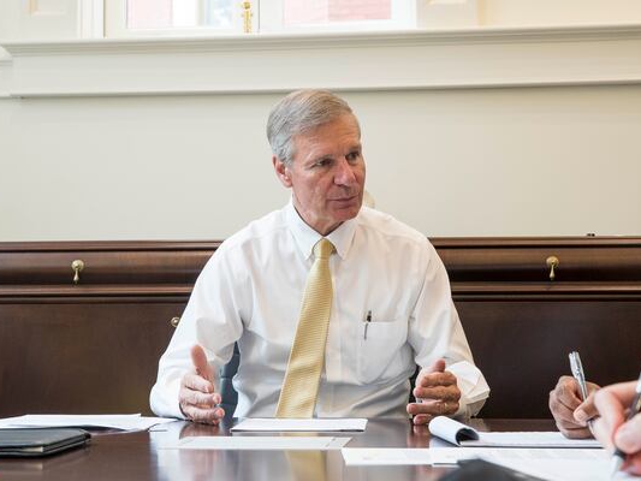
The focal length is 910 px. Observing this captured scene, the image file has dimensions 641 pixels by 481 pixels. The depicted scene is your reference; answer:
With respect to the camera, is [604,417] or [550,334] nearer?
[604,417]

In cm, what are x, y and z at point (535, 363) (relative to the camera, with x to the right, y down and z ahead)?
(64, 37, 270)

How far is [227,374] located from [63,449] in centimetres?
111

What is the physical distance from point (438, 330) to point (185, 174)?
57.1 inches

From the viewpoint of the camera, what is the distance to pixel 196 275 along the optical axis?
110 inches

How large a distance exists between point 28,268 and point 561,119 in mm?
1919

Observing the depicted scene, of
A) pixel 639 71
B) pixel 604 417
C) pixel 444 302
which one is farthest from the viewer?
pixel 639 71

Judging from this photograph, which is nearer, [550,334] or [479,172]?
[550,334]

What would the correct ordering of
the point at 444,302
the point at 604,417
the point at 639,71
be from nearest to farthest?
1. the point at 604,417
2. the point at 444,302
3. the point at 639,71

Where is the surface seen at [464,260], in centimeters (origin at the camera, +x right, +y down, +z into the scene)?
(43, 6, 273)

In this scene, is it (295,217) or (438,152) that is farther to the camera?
(438,152)

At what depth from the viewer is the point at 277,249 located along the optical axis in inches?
96.7

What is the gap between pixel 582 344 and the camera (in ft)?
8.84

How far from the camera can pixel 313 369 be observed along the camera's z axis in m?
2.22

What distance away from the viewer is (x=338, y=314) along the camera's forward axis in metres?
2.36

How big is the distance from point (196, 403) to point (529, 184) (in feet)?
5.97

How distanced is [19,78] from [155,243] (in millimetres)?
1121

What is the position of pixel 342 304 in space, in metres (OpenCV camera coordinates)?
(0.06, 0.17, 2.36)

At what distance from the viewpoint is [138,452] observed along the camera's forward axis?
54.9 inches

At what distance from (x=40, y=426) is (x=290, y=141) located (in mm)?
1087

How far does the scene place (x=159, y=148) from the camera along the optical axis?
11.3ft

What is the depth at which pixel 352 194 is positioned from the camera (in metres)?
2.39

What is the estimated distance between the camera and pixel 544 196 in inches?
130
